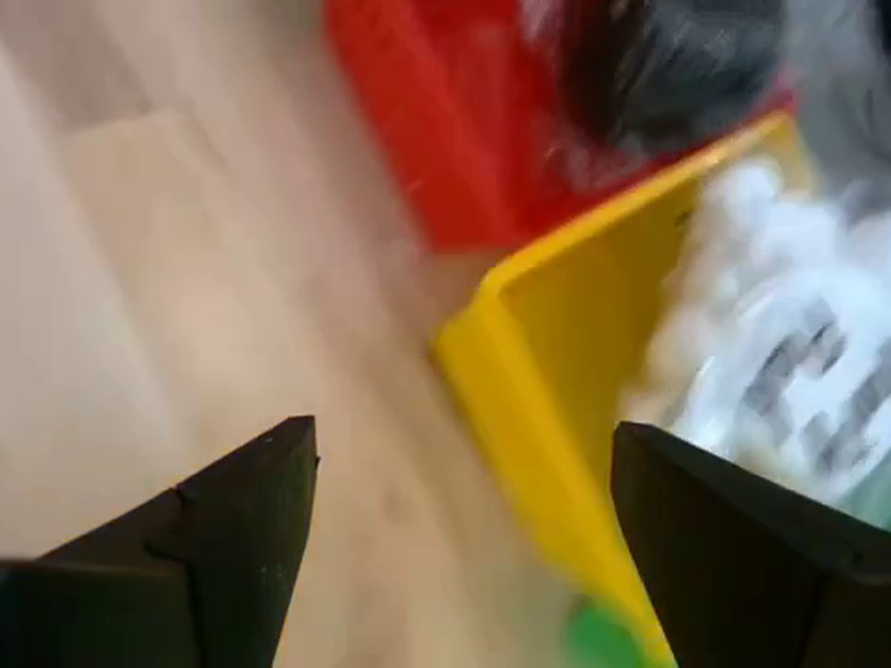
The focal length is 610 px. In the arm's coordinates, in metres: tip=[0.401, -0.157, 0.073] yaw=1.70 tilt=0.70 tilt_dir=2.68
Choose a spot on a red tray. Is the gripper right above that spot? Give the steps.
Red tray: pixel (461, 128)
Spot straight below the gripper: (323, 448)
Offset right in the picture ≈ 0.015 m
Offset up in the picture ≈ 0.080 m
Picture right, in the arm's axes = (cos(yaw), sin(yaw)) = (cos(1.70), sin(1.70)) = (-0.129, 0.992)
Picture up, in the arm's axes = (-sin(yaw), cos(yaw)) = (-0.992, -0.129)
Move = offset right · picture right + offset up · picture up = 0.015 · (-0.129, 0.992) + 0.080 · (-0.992, -0.129) = (-0.081, 0.005) m
New position = tip + move = (0.401, -0.157) + (-0.081, 0.005) = (0.320, -0.152) m
Length of the move = √((-0.081)² + 0.005²) = 0.081 m
Lined up (within 0.02 m)? 0.081 ≥ 0.02, so no
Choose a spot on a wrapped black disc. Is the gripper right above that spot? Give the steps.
Wrapped black disc: pixel (685, 54)
Spot straight below the gripper: (323, 448)
Offset right in the picture ≈ 0.101 m
Offset up in the picture ≈ 0.128 m
Picture right, in the arm's axes = (cos(yaw), sin(yaw)) = (cos(1.70), sin(1.70)) = (-0.129, 0.992)
Picture up, in the arm's axes = (-sin(yaw), cos(yaw)) = (-0.992, -0.129)
Move = offset right · picture right + offset up · picture up = 0.101 · (-0.129, 0.992) + 0.128 · (-0.992, -0.129) = (-0.140, 0.084) m
New position = tip + move = (0.401, -0.157) + (-0.140, 0.084) = (0.261, -0.073) m
Length of the move = √((-0.140)² + 0.084²) = 0.163 m
Lined up (within 0.02 m)? 0.163 ≥ 0.02, so no
